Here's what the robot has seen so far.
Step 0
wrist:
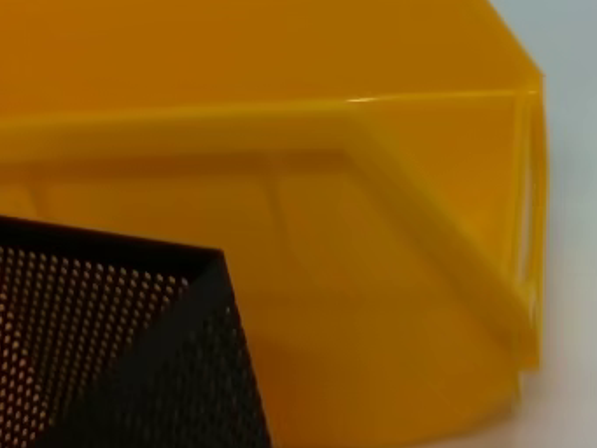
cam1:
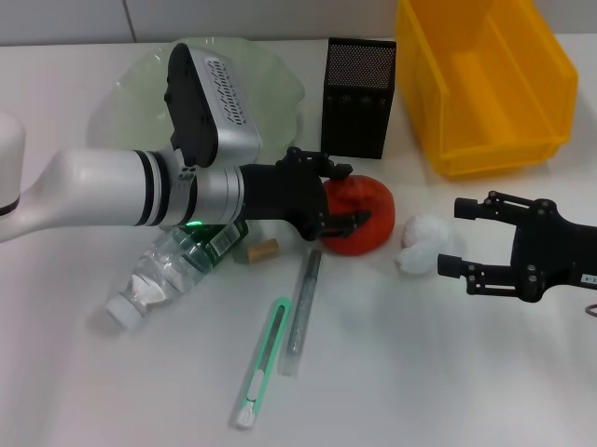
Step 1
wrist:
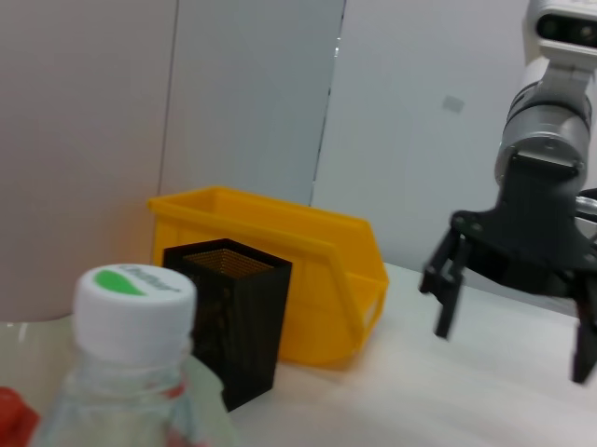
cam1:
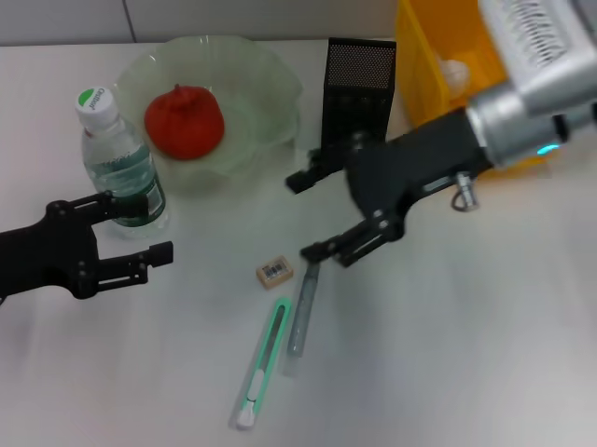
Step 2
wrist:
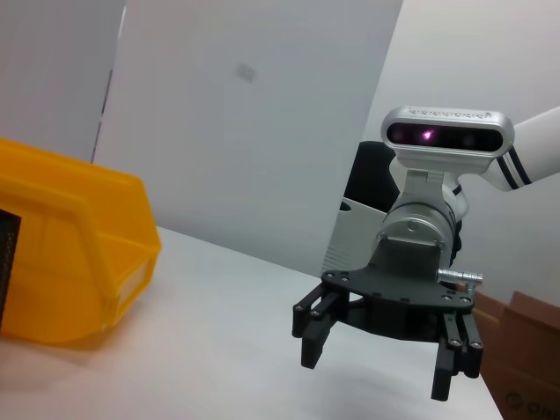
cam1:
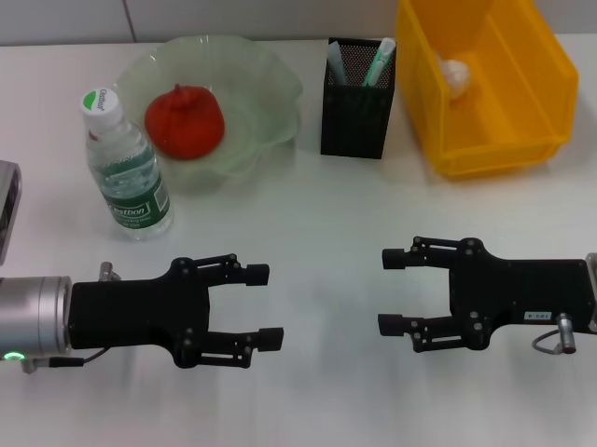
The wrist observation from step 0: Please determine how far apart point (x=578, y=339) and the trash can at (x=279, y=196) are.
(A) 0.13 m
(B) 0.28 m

A

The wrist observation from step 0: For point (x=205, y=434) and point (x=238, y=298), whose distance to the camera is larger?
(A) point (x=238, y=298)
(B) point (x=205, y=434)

A

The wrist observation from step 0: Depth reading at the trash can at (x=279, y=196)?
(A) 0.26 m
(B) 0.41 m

A

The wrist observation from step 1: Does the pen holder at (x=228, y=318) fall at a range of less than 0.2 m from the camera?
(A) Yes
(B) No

B

